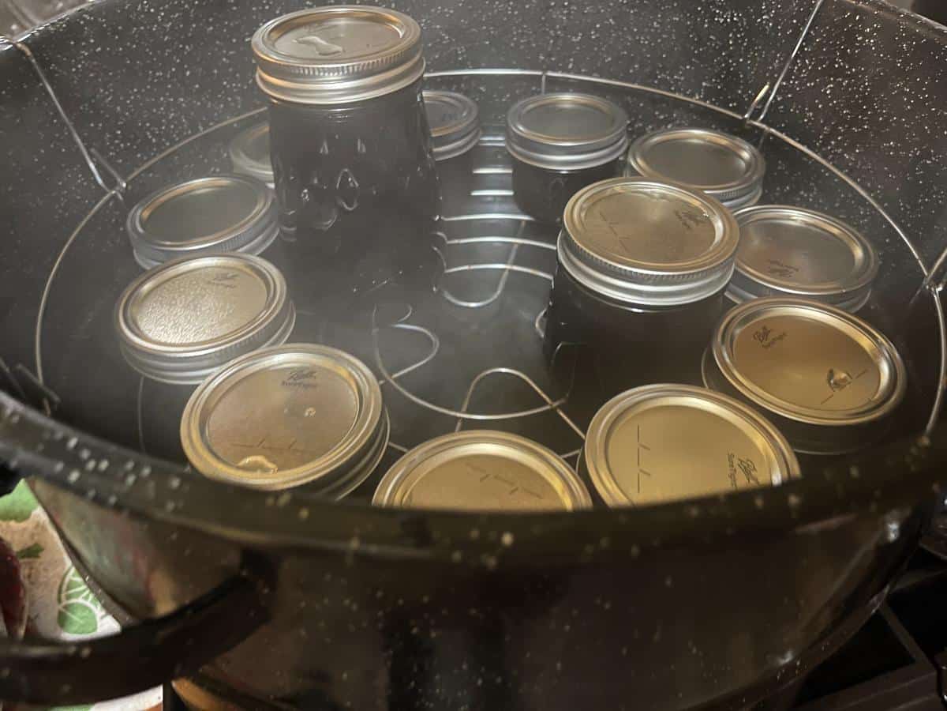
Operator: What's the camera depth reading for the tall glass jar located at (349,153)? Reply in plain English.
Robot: 36.8 cm, roughly.
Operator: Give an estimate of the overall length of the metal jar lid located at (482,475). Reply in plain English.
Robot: About 6.7 cm, I think.
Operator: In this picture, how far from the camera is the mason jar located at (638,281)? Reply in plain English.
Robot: I'd say 36.5 cm.
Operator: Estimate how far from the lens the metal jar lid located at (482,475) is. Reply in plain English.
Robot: Estimated at 33.8 cm.
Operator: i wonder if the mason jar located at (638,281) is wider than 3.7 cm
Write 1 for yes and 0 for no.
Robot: 1
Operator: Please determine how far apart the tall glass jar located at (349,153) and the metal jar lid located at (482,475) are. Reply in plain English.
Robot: Approximately 13.1 cm.
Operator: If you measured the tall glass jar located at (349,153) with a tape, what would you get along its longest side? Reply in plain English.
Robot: Roughly 11.6 cm.
